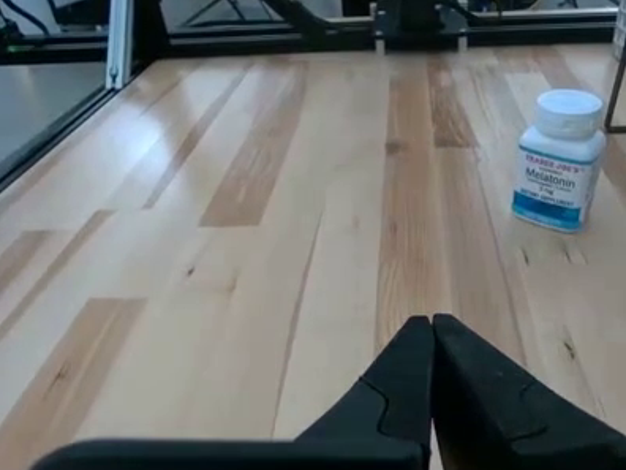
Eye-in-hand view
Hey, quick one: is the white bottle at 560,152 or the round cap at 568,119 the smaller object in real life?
round cap
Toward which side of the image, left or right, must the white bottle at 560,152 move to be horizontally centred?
left
